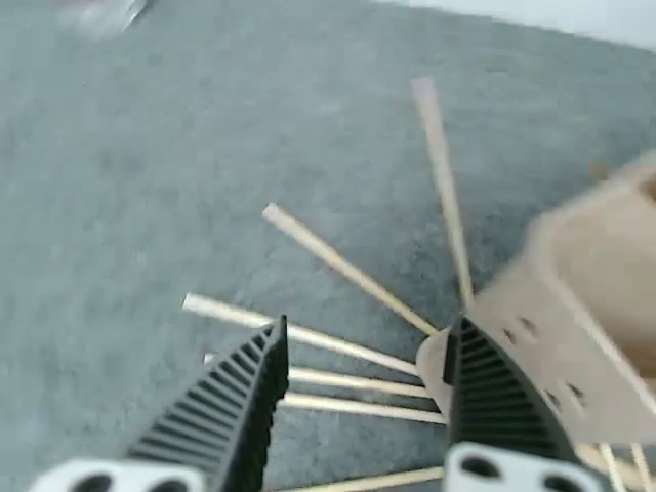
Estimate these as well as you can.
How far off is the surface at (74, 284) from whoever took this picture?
around 0.282 meters
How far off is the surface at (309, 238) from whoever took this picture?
around 0.310 meters
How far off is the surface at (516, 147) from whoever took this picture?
around 0.344 meters
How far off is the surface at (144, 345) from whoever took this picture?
around 0.276 meters
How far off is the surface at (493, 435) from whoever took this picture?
around 0.082 meters
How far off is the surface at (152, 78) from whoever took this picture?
around 0.335 meters
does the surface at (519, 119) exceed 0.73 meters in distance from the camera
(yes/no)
no
